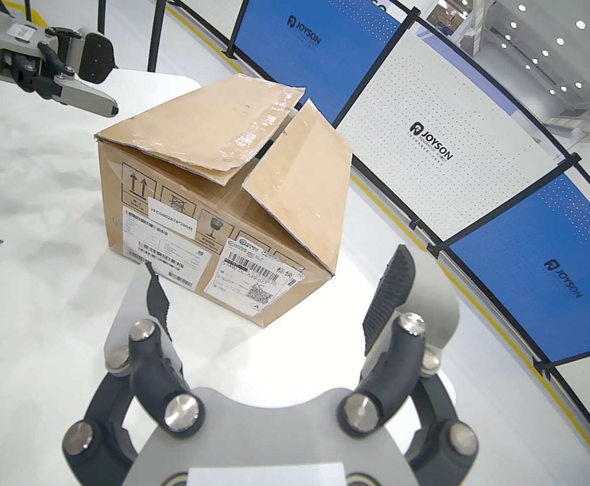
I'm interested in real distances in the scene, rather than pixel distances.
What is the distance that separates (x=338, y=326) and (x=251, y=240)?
25.8cm

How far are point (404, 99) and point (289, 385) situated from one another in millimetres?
2318

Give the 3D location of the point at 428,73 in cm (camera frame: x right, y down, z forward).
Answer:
(103.6, -130.4, 180.6)

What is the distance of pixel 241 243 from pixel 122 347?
15.7 cm

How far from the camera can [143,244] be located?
0.884 feet

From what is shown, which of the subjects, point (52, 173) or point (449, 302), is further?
point (52, 173)

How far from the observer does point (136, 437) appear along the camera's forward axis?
0.22m

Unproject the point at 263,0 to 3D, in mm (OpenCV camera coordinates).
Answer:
(-290, -2219, 2010)

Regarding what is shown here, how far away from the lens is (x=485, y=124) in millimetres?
1775

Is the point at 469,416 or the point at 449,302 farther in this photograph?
the point at 469,416

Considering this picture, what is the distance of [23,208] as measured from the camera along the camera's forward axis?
0.27 meters

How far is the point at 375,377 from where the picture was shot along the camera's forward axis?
6.8 centimetres

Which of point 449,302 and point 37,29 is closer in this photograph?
point 449,302

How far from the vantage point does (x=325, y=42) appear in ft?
6.54

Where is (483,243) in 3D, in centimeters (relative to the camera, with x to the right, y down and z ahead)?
(158.9, 1.6, 208.5)

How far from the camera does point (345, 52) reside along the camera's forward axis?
77.69 inches

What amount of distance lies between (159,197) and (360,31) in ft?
7.98

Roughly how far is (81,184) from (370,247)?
1700 millimetres

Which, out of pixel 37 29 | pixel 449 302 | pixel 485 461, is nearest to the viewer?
pixel 449 302

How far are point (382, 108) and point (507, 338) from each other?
7.038 feet

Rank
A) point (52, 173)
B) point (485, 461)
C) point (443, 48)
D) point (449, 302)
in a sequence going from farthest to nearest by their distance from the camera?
point (443, 48) → point (485, 461) → point (52, 173) → point (449, 302)

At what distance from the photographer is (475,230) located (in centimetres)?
209.3

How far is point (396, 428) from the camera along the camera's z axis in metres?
0.36
